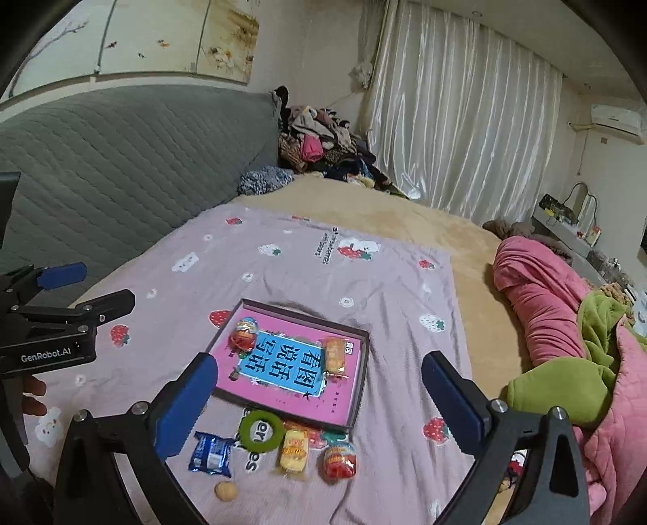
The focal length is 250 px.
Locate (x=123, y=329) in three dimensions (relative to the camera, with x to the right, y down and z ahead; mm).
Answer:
(-455, 109, 433)

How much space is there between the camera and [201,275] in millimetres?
630

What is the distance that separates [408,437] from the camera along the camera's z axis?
0.360 m

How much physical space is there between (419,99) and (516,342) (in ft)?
7.575

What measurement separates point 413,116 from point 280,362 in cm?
247.0

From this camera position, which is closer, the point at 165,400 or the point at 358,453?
the point at 165,400

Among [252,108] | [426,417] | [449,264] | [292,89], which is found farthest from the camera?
[292,89]

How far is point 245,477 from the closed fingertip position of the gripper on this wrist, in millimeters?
322

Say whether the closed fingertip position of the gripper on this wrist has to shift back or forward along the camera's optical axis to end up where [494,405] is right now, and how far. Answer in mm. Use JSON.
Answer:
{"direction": "back", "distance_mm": 66}

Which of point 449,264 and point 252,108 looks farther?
point 252,108

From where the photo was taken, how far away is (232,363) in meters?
0.452

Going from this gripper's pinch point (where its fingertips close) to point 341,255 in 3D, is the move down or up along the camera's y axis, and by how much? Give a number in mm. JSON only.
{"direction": "up", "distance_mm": 124}

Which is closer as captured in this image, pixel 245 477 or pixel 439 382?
pixel 439 382

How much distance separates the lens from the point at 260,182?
1232 millimetres

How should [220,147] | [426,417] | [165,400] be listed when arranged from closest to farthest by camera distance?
[165,400] < [426,417] < [220,147]

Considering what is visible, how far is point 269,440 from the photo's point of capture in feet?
1.078

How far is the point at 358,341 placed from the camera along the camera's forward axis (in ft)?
1.760

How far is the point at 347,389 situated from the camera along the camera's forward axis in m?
0.440

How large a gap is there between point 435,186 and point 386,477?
8.431 feet

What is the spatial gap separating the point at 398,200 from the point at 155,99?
1.415 m

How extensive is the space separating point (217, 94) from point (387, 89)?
172.3cm

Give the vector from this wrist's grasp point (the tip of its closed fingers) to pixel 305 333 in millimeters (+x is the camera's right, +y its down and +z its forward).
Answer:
(-35, 76, 408)

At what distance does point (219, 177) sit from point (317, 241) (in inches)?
25.37

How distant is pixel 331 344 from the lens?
0.492 m

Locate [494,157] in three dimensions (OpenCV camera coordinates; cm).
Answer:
(183.7, -132.8, 190.6)

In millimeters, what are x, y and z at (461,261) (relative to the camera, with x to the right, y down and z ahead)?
(592, -89, 929)

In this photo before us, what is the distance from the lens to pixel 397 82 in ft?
5.697
